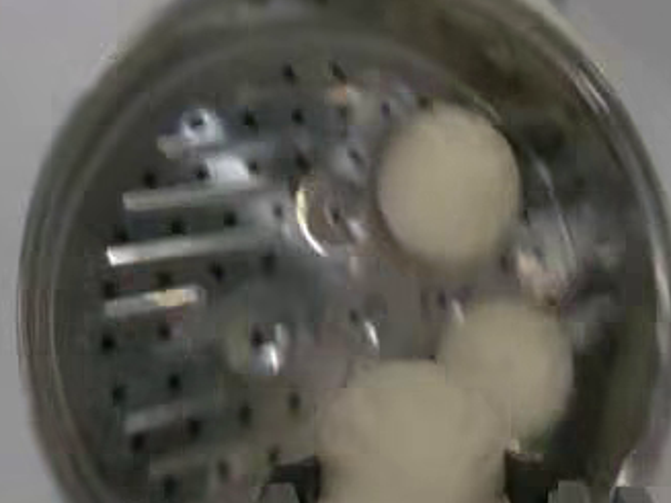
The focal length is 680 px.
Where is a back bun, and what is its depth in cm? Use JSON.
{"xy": [509, 364], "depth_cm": 33.3}
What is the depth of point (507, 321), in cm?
34.3
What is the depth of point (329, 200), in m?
0.343
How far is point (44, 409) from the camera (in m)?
0.233
